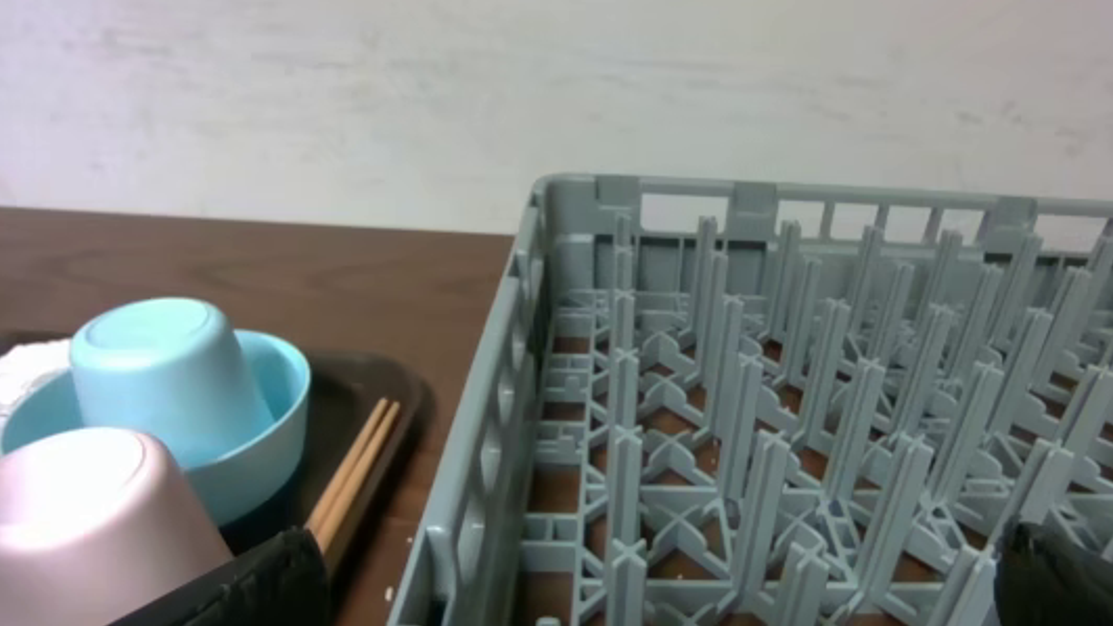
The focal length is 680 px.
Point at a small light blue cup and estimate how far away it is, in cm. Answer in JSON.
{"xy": [162, 382], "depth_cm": 26.7}
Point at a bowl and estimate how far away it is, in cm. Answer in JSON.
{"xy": [237, 480], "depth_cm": 28.5}
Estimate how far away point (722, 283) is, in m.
0.417
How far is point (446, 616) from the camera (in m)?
0.183
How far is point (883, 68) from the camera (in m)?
0.532
